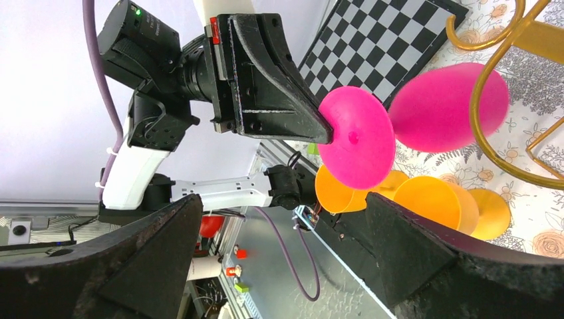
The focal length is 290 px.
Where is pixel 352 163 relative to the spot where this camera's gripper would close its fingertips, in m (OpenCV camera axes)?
(0.051, -0.018, 0.061)

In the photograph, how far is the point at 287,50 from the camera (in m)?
0.251

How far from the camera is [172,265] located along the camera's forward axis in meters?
0.110

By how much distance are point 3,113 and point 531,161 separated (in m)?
0.941

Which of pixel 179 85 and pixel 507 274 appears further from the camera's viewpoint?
pixel 179 85

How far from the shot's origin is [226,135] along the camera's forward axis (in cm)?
87.0

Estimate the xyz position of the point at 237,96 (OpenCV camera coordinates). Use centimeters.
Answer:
(-4.1, -5.7, 24.5)

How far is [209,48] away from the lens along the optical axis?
9.17 inches

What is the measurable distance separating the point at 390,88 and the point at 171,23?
51.0 cm

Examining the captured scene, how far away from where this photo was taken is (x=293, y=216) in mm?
765

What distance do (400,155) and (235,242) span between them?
67.2 centimetres

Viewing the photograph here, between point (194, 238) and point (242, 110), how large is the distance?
0.138m

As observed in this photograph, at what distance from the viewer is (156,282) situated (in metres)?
0.097

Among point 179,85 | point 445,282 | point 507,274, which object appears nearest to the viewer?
point 507,274

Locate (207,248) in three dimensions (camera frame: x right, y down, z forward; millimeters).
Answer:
(-310, 348, 1159)

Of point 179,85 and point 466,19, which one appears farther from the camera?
point 466,19

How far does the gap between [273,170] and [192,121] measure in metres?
0.299

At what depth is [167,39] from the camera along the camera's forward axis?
0.269 metres

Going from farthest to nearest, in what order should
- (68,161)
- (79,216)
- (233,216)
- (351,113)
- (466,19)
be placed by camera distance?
(233,216)
(79,216)
(68,161)
(466,19)
(351,113)

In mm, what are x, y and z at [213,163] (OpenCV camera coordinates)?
(-219, 1, 892)

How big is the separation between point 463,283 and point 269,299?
82.6 centimetres

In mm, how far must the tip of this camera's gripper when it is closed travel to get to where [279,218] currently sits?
676

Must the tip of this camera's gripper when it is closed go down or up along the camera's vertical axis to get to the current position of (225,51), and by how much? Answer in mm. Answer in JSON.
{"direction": "up", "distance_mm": 107}

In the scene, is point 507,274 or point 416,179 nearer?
point 507,274

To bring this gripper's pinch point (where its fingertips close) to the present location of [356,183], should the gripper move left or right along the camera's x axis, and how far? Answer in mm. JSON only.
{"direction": "right", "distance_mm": 54}

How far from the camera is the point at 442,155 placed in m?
0.480

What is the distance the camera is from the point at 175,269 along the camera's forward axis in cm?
11.2
